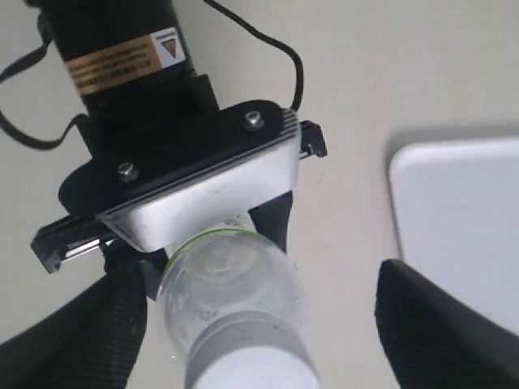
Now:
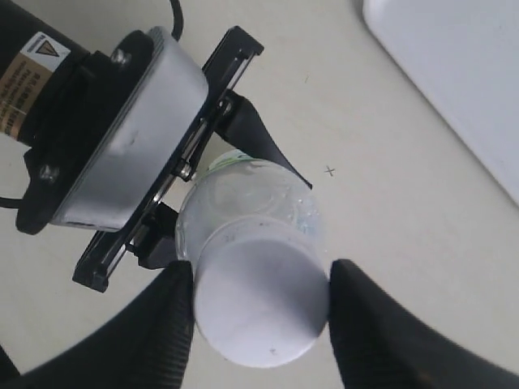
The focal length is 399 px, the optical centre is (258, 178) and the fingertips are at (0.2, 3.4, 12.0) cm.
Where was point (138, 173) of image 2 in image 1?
[200, 217]
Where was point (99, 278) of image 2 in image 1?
[55, 258]
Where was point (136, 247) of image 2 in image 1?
[108, 250]
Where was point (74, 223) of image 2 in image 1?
[118, 227]
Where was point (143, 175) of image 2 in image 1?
[202, 222]
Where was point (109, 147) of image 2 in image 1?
[198, 184]
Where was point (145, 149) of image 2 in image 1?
[221, 203]
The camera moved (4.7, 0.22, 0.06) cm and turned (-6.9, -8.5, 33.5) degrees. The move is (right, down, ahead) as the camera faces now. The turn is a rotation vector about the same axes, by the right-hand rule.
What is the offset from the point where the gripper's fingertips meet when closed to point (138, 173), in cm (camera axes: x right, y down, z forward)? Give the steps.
In image 1: (200, 217)
Lens distortion: small
Without the rotation = (200, 217) rotated by (6.9, 8.5, -33.5) degrees = (274, 180)
Disparity in x = 274 − 138 = 136 px
Pixels from centre = 274 − 258 = 16 px
Depth = (focal length × move right − pixels from centre × move ahead) ÷ disparity = (399 × 4.7 − 16 × 0.06) ÷ 136 = (1875.3 − 0.96) ÷ 136 = 1874.34 ÷ 136 = 13.8 cm
Right of the camera = (x − centre x) × depth ÷ focal length = (138 − 258) × 13.8 ÷ 399 = -4.2 cm
Down from the camera = (y − centre y) × depth ÷ focal length = (173 − 178) × 13.8 ÷ 399 = -0.2 cm
From the fingertips = (right, down, depth) − fingertips = (-4.2, -0.2, 13.8) − (0.2, 3.4, 12.0) = (-4.4, -3.6, 1.8) cm
Is that point where the fingertips would close? no
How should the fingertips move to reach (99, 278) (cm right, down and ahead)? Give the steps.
In image 1: (55, 258)
Lens distortion: small
Without the rotation = (55, 258) rotated by (6.9, 8.5, -33.5) degrees = (184, 283)
Disparity in x = 184 − 99 = 85 px
Pixels from centre = 184 − 258 = -74 px
Depth = (focal length × move right − pixels from centre × move ahead) ÷ disparity = (399 × 4.7 − (-74) × 0.06) ÷ 85 = (1875.3 − (-4.44)) ÷ 85 = 1879.74 ÷ 85 = 22.1 cm
Right of the camera = (x − centre x) × depth ÷ focal length = (99 − 258) × 22.1 ÷ 399 = -8.8 cm
Down from the camera = (y − centre y) × depth ÷ focal length = (278 − 178) × 22.1 ÷ 399 = 5.5 cm
From the fingertips = (right, down, depth) − fingertips = (-8.8, 5.5, 22.1) − (0.2, 3.4, 12.0) = (-9.0, 2.1, 10.1) cm
Is that point where the fingertips would close? no
